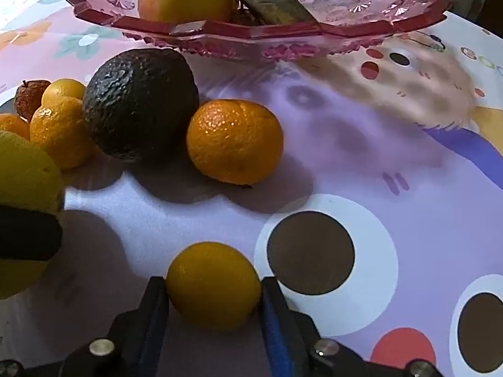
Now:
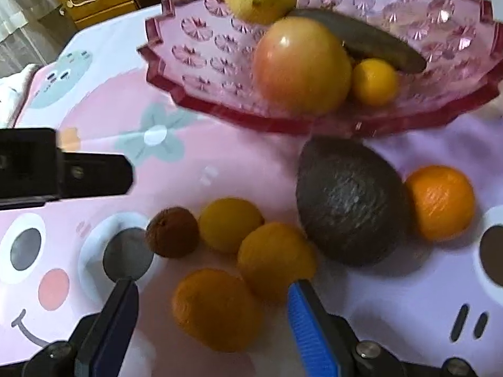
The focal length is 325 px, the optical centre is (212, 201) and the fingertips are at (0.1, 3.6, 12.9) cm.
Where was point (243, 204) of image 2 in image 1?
[75, 85]
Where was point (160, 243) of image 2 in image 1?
[18, 100]
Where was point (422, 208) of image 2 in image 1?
[194, 125]
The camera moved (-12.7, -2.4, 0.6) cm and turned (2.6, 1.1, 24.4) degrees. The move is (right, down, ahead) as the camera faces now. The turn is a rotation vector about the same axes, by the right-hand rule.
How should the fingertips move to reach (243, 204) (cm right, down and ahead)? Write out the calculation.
Same point in image 1: (75, 85)
Lens distortion: too large to triangulate
Estimated depth ≈ 17.9 cm
Right of the camera = (x − centre x) × depth ÷ focal length = (243 − 212) × 17.9 ÷ 325 = 1.7 cm
Down from the camera = (y − centre y) × depth ÷ focal length = (204 − 201) × 17.9 ÷ 325 = 0.2 cm
From the fingertips = (right, down, depth) − fingertips = (1.7, 0.2, 17.9) − (0.1, 3.6, 12.9) = (1.6, -3.4, 5.0) cm
Would the fingertips close on that exact spot? no
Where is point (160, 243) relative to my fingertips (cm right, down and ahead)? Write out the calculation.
Same point in image 1: (18, 100)
Lens distortion: too large to triangulate
Estimated depth ≈ 18.7 cm
Right of the camera = (x − centre x) × depth ÷ focal length = (160 − 212) × 18.7 ÷ 325 = -3.0 cm
Down from the camera = (y − centre y) × depth ÷ focal length = (243 − 201) × 18.7 ÷ 325 = 2.4 cm
From the fingertips = (right, down, depth) − fingertips = (-3.0, 2.4, 18.7) − (0.1, 3.6, 12.9) = (-3.1, -1.2, 5.8) cm
Would the fingertips close on that exact spot? no
